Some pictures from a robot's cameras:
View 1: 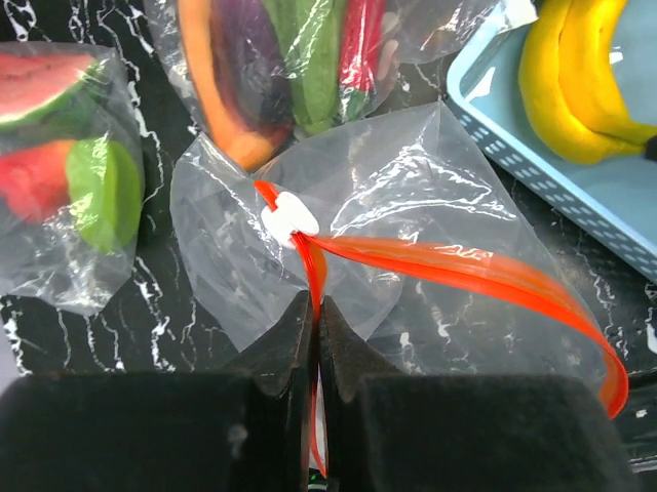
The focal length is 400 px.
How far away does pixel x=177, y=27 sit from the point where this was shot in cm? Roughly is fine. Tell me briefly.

About 32 cm from the camera.

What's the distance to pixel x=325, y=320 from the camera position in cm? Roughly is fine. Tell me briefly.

Depth: 11 cm.

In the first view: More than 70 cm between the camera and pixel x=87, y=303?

No

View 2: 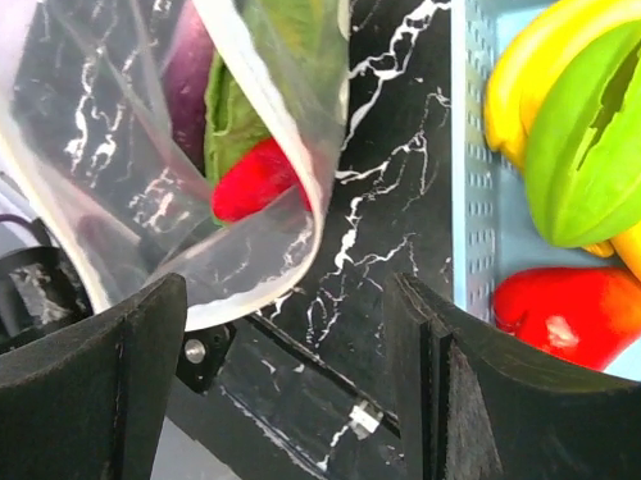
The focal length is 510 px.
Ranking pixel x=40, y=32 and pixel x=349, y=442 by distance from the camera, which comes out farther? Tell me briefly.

Pixel x=40, y=32 is deeper.

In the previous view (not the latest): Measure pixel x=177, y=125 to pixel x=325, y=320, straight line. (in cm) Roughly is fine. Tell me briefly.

31 cm or so.

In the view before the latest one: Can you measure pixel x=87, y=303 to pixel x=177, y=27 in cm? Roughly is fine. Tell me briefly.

~23 cm

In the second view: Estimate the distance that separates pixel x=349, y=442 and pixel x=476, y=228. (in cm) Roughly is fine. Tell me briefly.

Somewhere around 20 cm.

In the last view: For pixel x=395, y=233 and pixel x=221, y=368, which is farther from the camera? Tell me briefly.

The farther one is pixel x=221, y=368.

